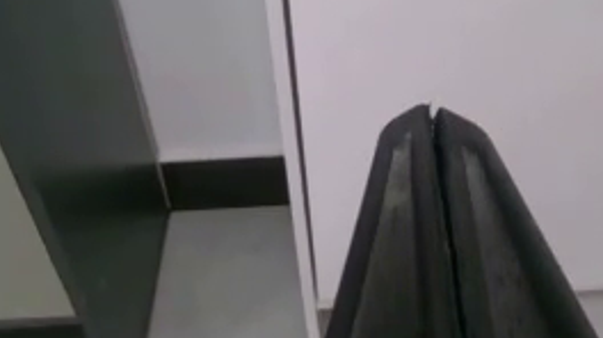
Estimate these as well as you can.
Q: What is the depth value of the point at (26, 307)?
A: 0.473 m
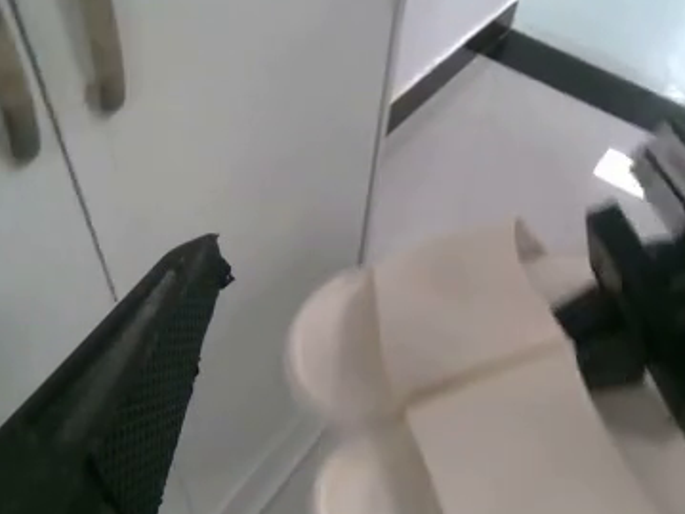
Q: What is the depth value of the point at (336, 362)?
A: 0.305 m
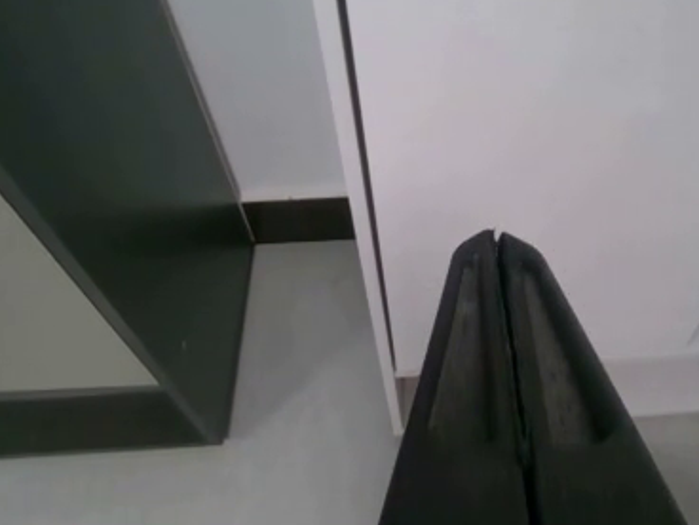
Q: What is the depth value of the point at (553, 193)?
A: 0.265 m
